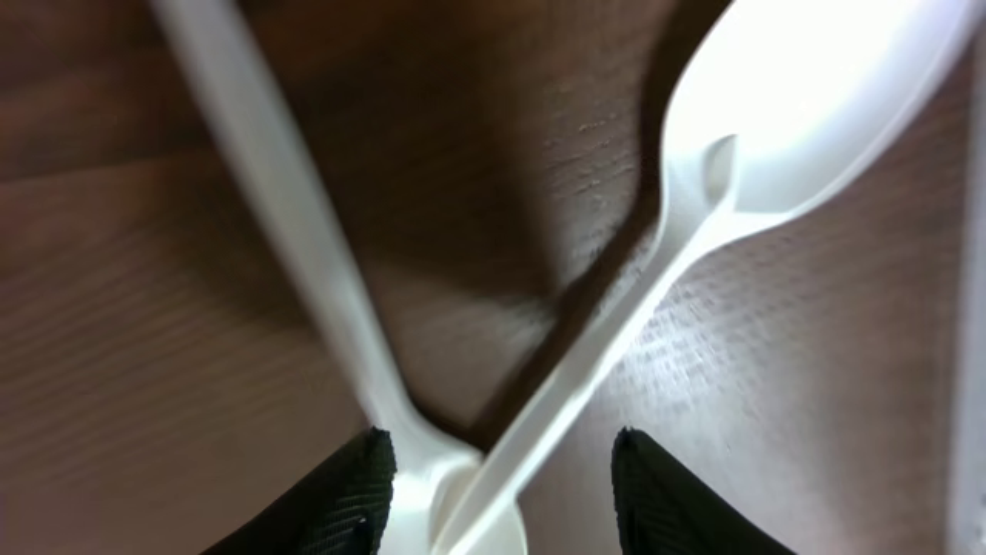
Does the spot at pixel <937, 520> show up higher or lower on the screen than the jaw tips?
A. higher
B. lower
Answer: B
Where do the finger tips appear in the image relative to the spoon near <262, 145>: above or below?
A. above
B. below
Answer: B
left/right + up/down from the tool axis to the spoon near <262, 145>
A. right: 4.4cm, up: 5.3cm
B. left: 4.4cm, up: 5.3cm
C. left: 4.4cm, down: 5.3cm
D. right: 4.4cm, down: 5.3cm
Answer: B
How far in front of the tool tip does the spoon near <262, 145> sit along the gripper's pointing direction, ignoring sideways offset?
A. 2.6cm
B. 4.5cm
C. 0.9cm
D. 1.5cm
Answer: A
